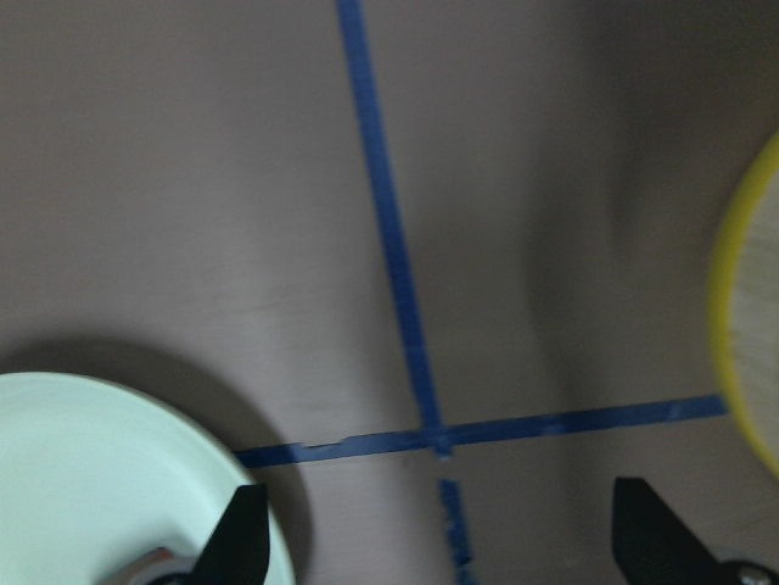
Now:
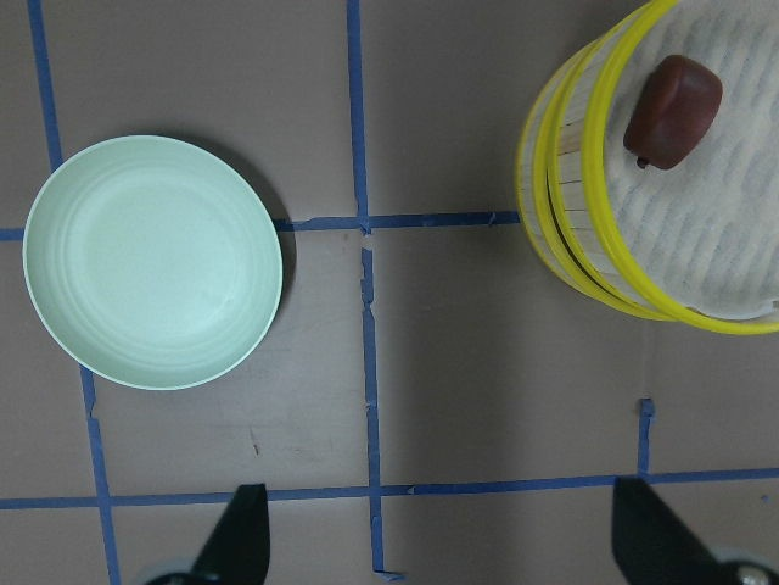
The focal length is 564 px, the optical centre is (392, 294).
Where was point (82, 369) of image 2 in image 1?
out of view
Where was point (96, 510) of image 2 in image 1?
out of view
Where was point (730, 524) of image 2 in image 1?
out of view
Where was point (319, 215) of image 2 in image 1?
[355, 432]
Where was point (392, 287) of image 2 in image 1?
[501, 537]
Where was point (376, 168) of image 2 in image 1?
[449, 343]
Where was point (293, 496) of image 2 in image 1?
out of view
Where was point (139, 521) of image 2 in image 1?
out of view
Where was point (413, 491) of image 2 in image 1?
out of view
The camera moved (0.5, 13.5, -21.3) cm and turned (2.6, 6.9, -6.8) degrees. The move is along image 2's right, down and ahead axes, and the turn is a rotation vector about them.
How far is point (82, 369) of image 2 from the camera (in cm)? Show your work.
In image 1: out of view, so can't triangulate
Estimated depth ≈ 48.0 cm
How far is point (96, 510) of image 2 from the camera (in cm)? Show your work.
In image 1: out of view, so can't triangulate
Estimated depth ≈ 50.4 cm
